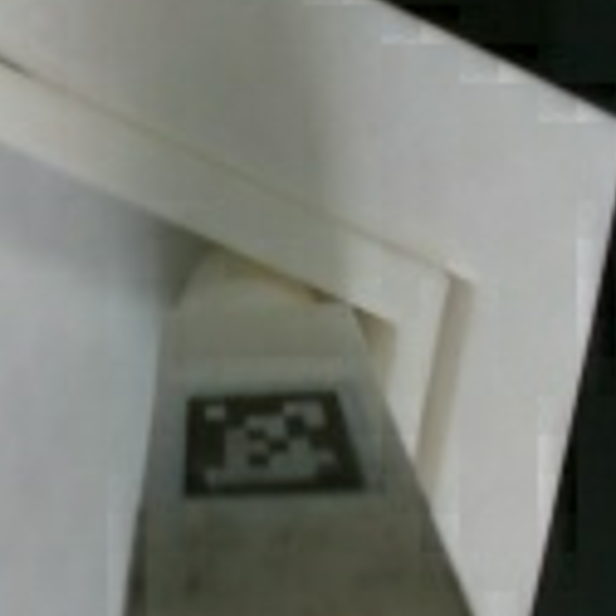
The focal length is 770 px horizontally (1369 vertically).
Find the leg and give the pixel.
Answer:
(281, 506)

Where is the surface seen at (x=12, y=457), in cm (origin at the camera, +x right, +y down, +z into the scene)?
(-5.9, 1.7, 15.0)

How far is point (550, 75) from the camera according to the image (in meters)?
0.156

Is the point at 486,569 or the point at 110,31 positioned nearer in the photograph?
the point at 110,31

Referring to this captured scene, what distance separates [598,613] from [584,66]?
0.066m

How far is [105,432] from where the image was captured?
0.152m

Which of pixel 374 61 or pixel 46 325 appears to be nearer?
pixel 374 61

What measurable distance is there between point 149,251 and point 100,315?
0.012 meters

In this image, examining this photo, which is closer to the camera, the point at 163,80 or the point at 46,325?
the point at 163,80

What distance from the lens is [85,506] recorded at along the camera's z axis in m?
0.153

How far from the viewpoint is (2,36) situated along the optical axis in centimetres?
12.1

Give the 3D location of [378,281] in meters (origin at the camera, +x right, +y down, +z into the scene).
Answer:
(0.012, -0.003, 0.132)

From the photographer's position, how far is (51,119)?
12.4 centimetres

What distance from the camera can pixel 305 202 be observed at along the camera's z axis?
0.129 meters

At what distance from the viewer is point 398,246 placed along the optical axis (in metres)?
0.132

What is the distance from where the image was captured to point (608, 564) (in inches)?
6.80

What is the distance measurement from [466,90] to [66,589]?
9.5 centimetres

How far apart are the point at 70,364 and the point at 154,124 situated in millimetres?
40
